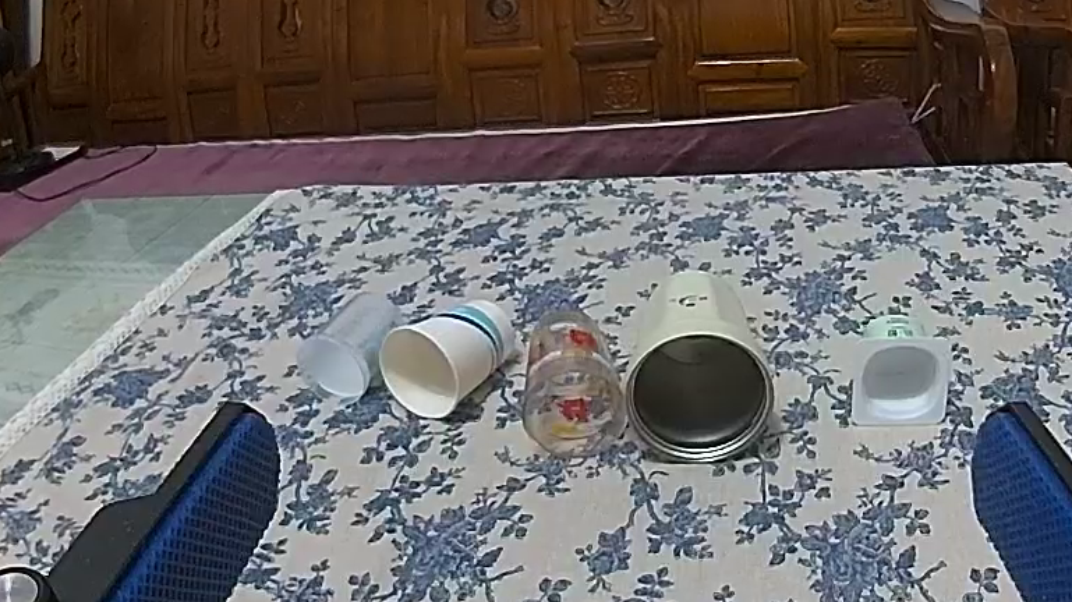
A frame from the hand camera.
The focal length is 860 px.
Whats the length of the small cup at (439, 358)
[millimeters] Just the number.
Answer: 103
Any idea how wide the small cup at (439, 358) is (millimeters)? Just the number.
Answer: 62
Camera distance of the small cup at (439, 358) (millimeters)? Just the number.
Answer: 571
